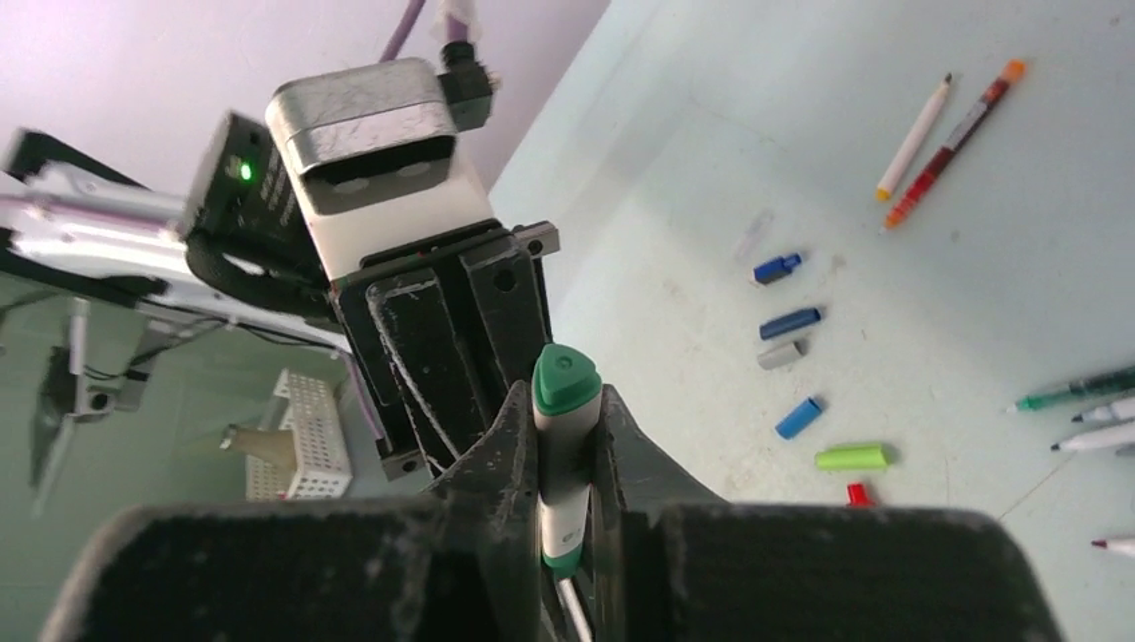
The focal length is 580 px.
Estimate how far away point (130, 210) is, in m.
0.348
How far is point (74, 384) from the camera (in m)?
0.701
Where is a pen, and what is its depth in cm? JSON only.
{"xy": [1015, 70], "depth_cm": 33.6}
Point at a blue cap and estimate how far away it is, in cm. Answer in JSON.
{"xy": [790, 427], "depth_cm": 37.7}
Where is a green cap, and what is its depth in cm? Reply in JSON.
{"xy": [565, 377], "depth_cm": 11.2}
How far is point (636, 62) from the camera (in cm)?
63.9
